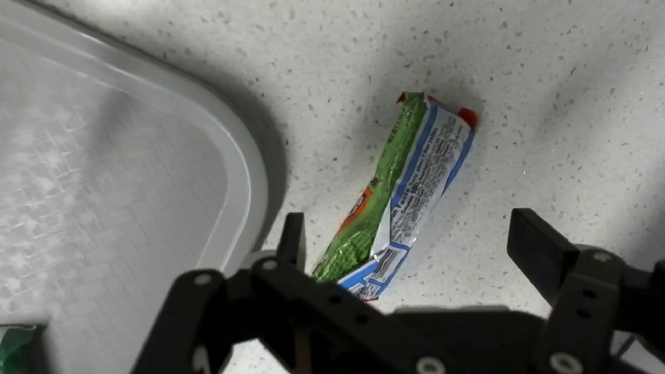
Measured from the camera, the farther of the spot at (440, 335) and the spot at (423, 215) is the spot at (423, 215).
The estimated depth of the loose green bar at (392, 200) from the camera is 18cm.
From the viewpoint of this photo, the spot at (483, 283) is 25cm away.
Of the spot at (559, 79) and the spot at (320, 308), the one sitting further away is the spot at (559, 79).
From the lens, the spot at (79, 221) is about 19cm away.
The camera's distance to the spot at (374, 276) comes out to 21cm.
